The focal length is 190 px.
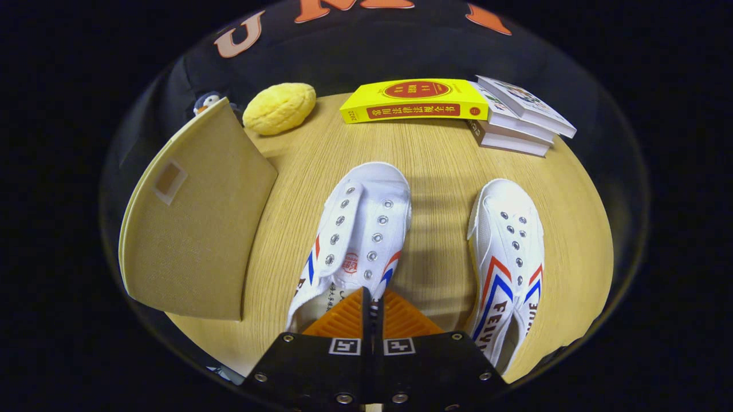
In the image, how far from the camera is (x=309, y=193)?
0.24 meters

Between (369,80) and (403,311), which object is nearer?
(403,311)

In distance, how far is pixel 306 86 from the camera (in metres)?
0.29

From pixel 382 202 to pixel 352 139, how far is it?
17.9 centimetres

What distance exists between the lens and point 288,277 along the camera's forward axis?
0.18 metres

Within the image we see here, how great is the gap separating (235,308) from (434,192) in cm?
28.9

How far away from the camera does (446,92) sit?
9.45 inches

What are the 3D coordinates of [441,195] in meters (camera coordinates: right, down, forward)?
(0.079, -0.023, 0.206)

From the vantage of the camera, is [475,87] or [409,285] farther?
[475,87]

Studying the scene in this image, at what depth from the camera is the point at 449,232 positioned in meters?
0.18

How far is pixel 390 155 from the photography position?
0.821ft

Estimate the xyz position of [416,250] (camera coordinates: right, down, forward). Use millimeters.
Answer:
(43, 42, 179)

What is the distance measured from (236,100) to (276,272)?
86.0 centimetres

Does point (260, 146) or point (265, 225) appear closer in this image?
point (265, 225)

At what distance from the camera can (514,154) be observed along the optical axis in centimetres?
22.9

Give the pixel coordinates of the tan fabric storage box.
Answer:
(194, 229)

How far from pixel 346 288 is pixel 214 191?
0.17 meters

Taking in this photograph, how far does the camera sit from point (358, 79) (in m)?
0.45
